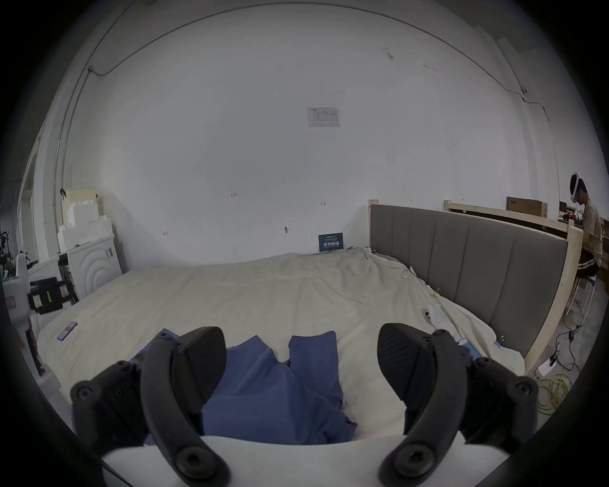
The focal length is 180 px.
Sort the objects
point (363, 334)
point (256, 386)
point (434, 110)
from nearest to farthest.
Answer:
point (256, 386) → point (363, 334) → point (434, 110)

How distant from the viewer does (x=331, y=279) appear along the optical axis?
77.3 cm

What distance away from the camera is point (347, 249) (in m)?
1.202

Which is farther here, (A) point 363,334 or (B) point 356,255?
(B) point 356,255

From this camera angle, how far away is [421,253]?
2.057 feet

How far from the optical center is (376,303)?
0.557m

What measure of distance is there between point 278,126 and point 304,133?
0.607 ft

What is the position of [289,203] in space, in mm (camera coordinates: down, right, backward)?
(-271, -102, -1190)

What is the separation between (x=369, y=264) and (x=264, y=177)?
0.852m

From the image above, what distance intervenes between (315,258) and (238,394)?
875 mm

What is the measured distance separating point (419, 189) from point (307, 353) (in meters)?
1.448

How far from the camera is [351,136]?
110.8 cm

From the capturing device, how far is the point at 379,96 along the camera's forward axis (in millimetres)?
1025

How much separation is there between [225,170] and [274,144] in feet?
1.253

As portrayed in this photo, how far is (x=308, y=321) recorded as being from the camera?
1.731 feet

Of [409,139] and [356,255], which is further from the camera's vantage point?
[409,139]

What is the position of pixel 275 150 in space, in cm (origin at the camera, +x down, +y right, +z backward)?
(-62.9, -19.7, -109.5)

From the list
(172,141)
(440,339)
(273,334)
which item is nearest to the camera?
(440,339)

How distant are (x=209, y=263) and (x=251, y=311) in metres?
0.824

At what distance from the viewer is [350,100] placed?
3.386 ft

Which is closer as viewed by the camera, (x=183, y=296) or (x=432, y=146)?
(x=183, y=296)

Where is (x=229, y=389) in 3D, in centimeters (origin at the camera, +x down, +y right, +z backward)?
(32.0, -16.5, -28.8)

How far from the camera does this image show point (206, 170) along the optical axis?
42.41 inches
